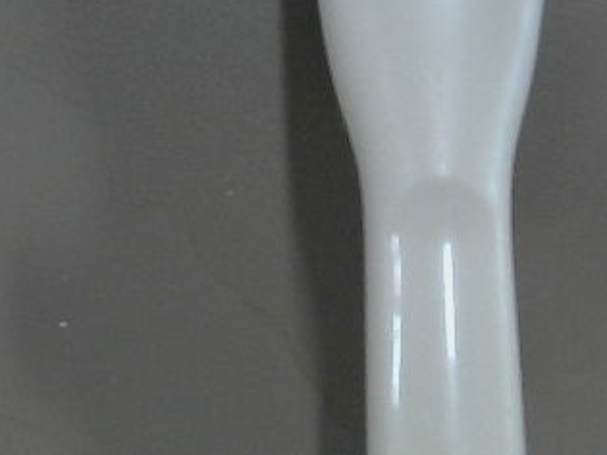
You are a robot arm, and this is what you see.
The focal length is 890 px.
(1) How far is point (x=131, y=394) from where the picture was taken?
Solution: approximately 21.3cm
(2) How far is point (x=422, y=346) from where the picture was taken?
Solution: approximately 13.6cm
(3) How far is point (x=128, y=336) from where the picture was taken?
Solution: approximately 21.2cm
(4) How far is point (x=407, y=436) from where the picture was taken?
Solution: approximately 13.6cm
(5) How far is point (x=421, y=205) from where the picture was taken?
Solution: approximately 13.9cm
(6) How far is point (x=424, y=149) from where the picture was taken?
Solution: approximately 13.9cm
